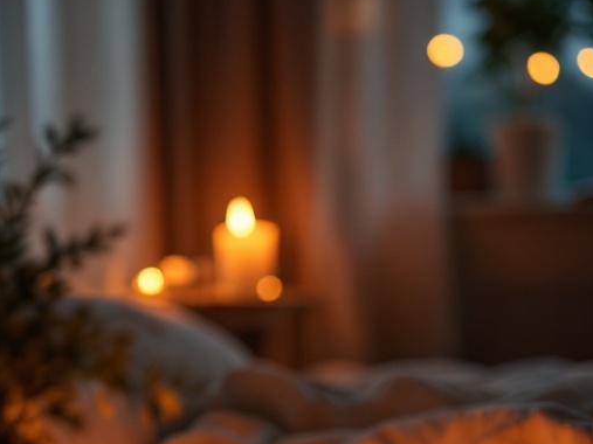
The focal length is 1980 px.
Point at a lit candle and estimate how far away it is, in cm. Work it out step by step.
Position in the image: (243, 248)
Opposite edges: (241, 293), (245, 198)
Size in the image = √((245 - 241)² + (293 - 198)²) = 95 px
Real size ≈ 14.8 cm
Distance = focal length × real size / size in the image = 1980 × 14.8 / 95 = 308.5 cm
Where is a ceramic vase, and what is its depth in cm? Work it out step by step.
Position in the image: (526, 157)
Opposite edges: (525, 113), (526, 200)
Size in the image = √((526 - 525)² + (200 - 113)²) = 87 px
Real size ≈ 14.9 cm
Distance = focal length × real size / size in the image = 1980 × 14.9 / 87 = 339.1 cm
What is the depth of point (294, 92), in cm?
338.6
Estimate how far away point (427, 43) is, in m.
3.324
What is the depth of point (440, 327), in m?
3.386
